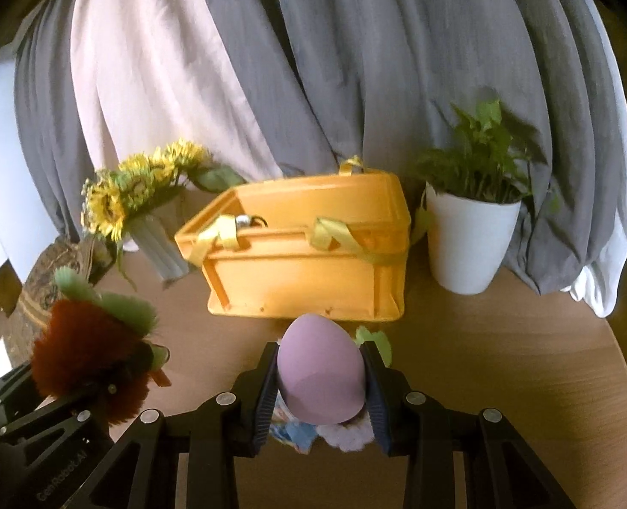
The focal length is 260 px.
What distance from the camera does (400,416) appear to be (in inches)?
2.50

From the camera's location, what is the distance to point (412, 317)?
32.9 centimetres

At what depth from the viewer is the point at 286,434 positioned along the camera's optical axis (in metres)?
0.205

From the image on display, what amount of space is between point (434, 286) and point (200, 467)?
1.284ft

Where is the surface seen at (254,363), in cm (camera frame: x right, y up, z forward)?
(-7.5, -13.4, 30.4)

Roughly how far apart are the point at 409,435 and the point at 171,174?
1.558 ft

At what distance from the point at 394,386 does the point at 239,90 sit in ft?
1.922

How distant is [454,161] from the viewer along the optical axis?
269mm

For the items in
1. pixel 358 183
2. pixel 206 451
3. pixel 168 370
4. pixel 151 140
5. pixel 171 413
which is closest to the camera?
pixel 206 451

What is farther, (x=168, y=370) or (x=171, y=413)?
(x=168, y=370)

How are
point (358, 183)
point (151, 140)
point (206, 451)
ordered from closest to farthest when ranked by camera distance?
point (206, 451) → point (358, 183) → point (151, 140)

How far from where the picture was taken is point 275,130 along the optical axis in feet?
1.502

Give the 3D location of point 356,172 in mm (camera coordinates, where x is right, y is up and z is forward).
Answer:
(70, 136, 414)

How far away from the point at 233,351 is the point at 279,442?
0.145m

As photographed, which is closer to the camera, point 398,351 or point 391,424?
point 391,424

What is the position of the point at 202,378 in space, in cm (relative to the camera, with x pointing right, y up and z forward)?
(-14.5, -15.7, 29.2)

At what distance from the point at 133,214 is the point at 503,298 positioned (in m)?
0.608

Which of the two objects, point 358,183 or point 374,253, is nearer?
point 374,253

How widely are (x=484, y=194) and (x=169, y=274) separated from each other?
0.581 m

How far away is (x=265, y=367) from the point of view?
0.298 ft

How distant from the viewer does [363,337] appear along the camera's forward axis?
0.879ft

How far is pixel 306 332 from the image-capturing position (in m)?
0.104

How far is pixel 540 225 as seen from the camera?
0.314m
